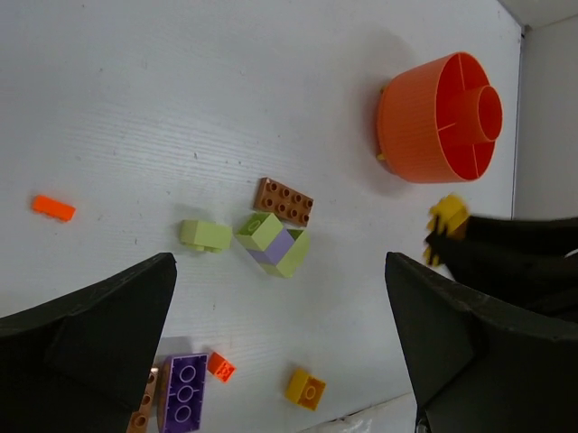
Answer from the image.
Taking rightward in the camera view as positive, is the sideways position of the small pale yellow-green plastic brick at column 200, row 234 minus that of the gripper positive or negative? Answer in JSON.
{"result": "negative"}
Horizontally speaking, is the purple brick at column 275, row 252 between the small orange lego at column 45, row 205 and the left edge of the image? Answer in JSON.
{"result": "no"}
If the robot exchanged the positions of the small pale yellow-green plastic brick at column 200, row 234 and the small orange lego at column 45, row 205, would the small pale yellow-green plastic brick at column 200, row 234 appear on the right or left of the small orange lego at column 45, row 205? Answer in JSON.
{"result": "left"}
